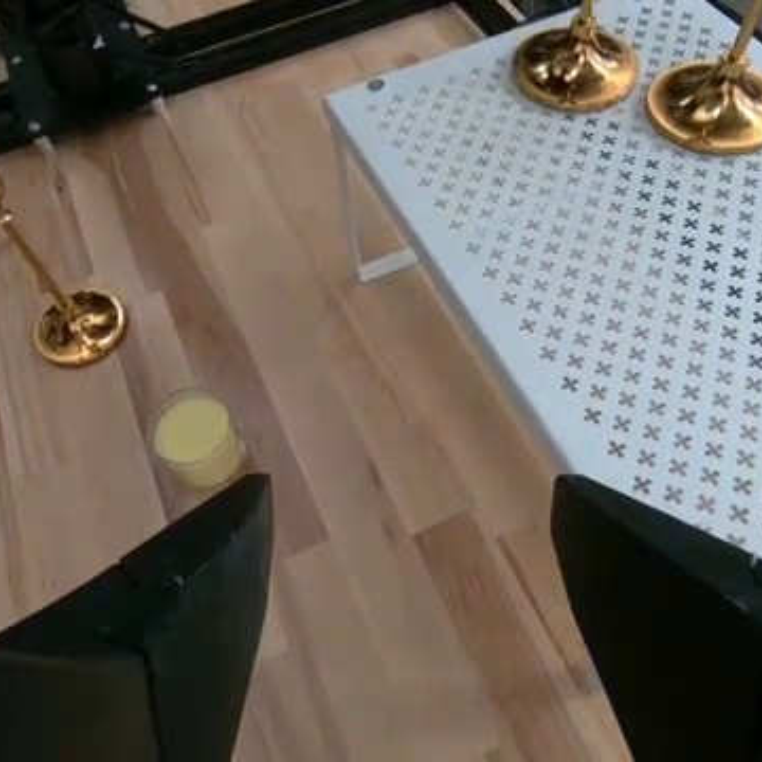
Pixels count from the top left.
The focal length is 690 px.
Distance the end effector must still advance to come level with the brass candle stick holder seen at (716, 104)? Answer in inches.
10.5in
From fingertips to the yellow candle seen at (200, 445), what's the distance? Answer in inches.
12.3in
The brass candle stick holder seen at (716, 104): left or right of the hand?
right
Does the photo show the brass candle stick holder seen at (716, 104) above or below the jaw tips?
above
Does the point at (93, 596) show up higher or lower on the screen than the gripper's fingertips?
lower
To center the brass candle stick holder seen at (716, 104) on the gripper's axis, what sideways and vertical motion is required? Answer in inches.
right 6.6in, then up 2.7in
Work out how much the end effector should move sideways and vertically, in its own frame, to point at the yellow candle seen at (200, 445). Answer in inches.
left 4.1in, then down 4.7in
